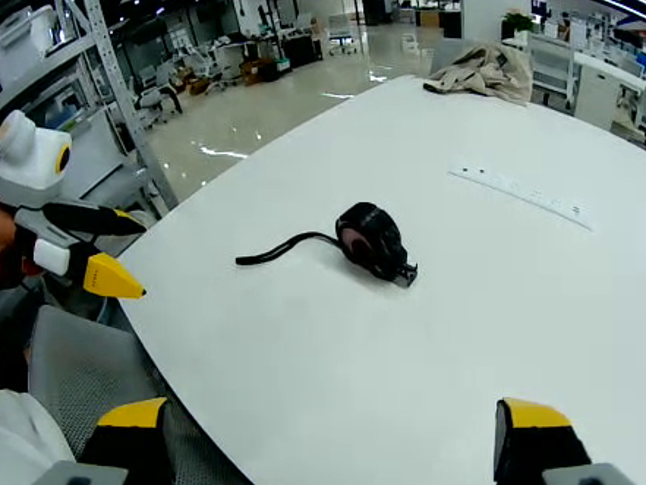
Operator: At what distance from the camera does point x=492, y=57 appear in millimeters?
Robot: approximately 920 mm
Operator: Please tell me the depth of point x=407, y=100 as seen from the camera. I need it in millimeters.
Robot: approximately 860 mm
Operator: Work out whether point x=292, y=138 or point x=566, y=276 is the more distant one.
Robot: point x=292, y=138
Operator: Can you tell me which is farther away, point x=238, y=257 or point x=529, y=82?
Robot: point x=529, y=82
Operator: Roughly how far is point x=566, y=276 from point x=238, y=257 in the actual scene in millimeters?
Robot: approximately 487 mm
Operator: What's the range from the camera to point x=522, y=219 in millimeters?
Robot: approximately 430 mm
